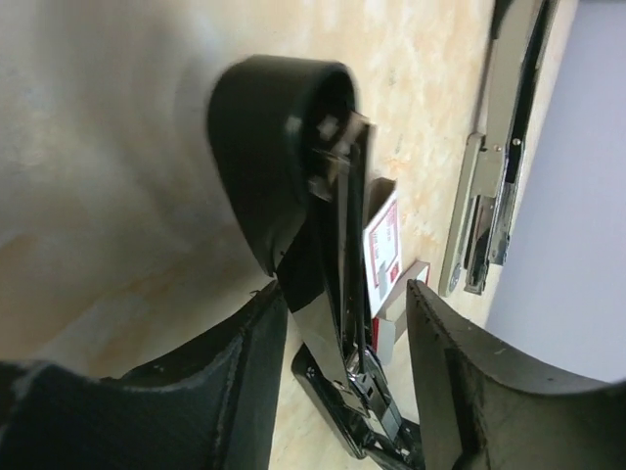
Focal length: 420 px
depth gap pixel [401, 168] vs pixel [337, 43]: 81 mm
z offset pixel [350, 233] from pixel [47, 26]: 36 mm
which nearer pixel [362, 91] or pixel [419, 74]: Pixel [362, 91]
